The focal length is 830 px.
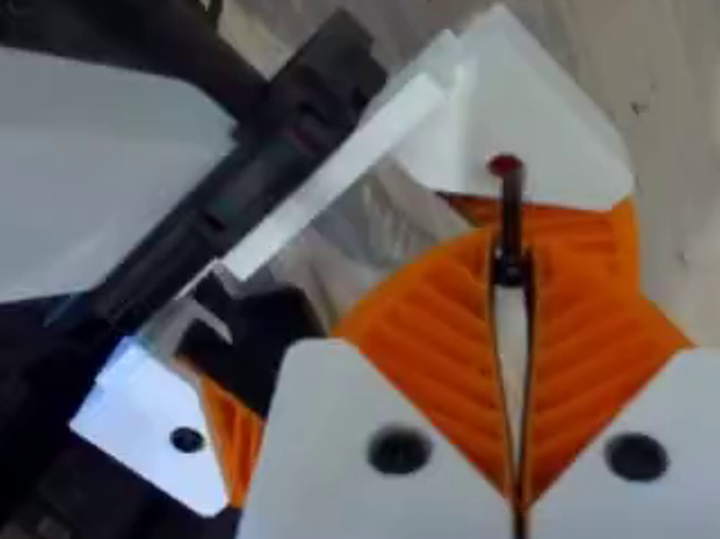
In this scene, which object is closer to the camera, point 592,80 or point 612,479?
point 612,479

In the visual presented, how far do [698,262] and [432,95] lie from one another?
0.263 metres

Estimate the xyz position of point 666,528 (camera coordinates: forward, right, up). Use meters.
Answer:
(0.122, 0.047, -0.040)

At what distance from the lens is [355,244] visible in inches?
16.98

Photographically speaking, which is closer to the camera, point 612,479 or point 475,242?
point 612,479

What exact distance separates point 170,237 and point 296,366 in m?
0.065

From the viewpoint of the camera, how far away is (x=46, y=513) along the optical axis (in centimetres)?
207.5

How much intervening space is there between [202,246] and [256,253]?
0.048 ft

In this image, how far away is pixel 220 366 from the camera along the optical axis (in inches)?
10.22

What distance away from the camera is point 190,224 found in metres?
0.205

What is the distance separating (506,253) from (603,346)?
0.103 feet

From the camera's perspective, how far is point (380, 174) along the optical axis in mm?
407

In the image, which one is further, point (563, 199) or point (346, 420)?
point (563, 199)

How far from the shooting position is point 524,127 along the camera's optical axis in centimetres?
19.3

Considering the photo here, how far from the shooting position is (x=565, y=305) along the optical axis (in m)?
0.170

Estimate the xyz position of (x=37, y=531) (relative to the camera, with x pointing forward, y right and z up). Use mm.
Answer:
(2115, -747, -616)

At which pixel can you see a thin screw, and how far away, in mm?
(511, 192), 192 mm

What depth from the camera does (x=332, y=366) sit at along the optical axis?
156 millimetres
